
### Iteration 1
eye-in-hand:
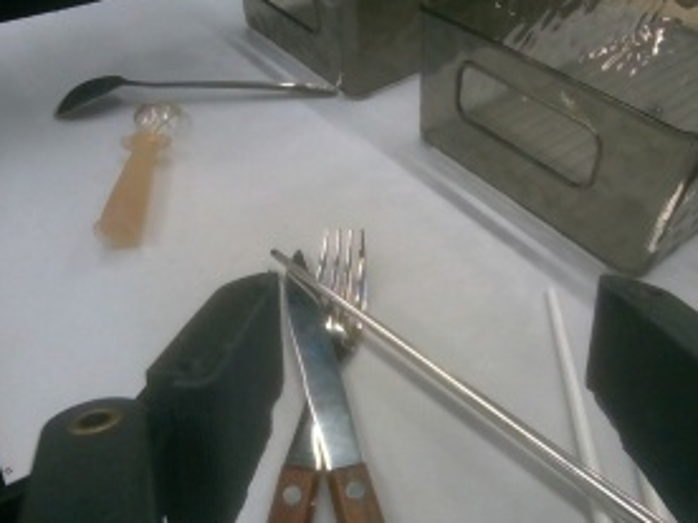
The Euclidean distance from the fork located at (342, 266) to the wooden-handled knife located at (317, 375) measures 0.064m.
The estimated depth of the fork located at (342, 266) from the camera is 0.256m.

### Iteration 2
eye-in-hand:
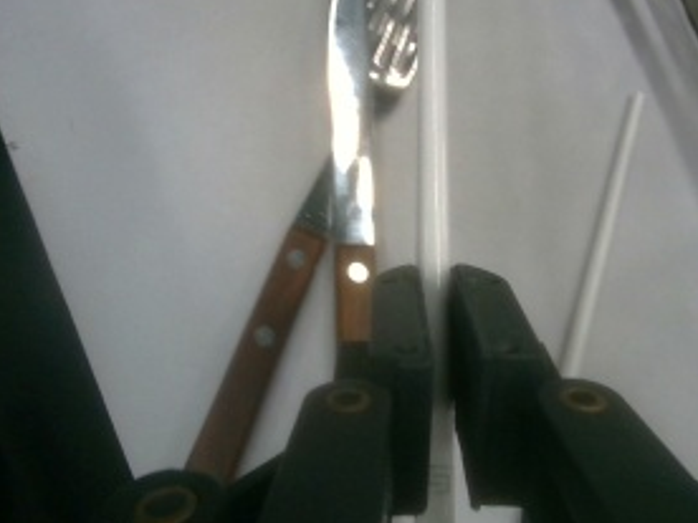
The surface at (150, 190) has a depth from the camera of 0.191m.

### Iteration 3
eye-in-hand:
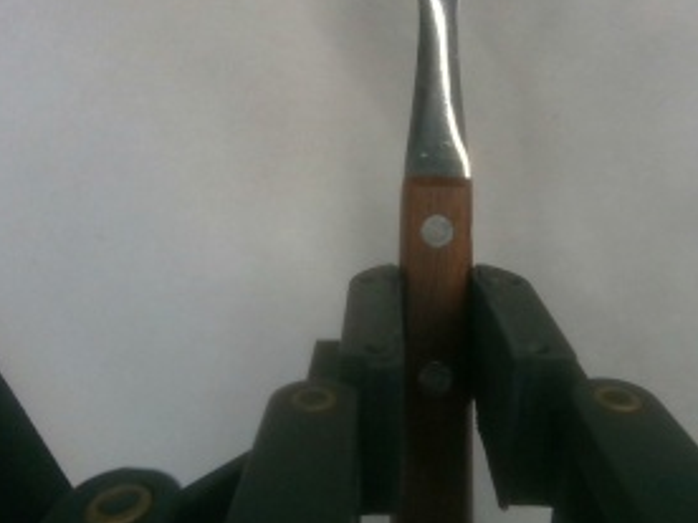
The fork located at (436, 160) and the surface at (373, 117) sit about 0.063m from each other.

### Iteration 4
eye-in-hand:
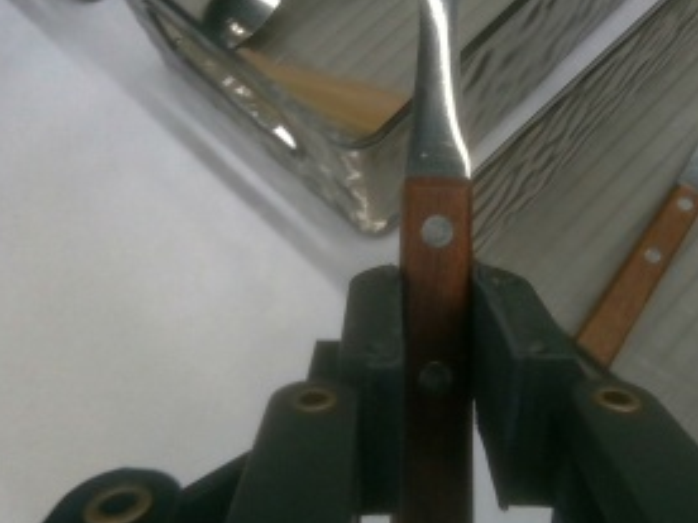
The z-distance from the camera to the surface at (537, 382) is 0.068m.
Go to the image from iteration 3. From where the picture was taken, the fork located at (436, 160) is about 0.088m away.
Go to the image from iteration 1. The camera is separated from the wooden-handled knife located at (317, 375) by 0.207m.
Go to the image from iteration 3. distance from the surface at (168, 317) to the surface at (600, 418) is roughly 0.110m
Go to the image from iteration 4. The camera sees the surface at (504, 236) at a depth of 0.226m.
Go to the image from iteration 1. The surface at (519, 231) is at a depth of 0.264m.
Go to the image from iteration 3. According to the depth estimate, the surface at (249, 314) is 0.141m from the camera.
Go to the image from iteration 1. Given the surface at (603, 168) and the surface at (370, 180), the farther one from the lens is the surface at (370, 180).
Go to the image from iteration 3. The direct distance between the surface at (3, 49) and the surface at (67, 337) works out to 0.081m.
